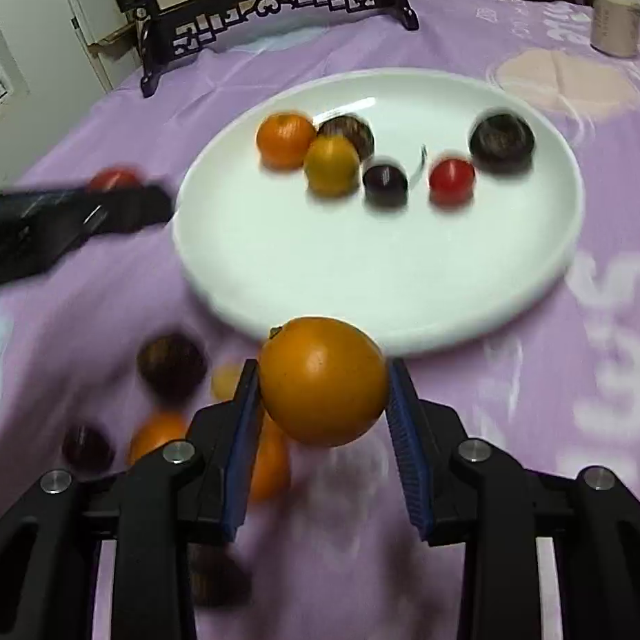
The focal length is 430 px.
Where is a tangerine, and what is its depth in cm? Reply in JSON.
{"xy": [287, 140], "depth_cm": 28.8}
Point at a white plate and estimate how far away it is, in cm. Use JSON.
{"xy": [383, 311], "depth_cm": 21.5}
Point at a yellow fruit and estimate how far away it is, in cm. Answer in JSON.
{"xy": [332, 166], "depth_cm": 25.8}
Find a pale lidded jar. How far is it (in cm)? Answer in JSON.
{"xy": [617, 18], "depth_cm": 34.4}
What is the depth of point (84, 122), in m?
0.501
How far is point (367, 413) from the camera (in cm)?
10.7
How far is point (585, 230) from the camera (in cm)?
22.8
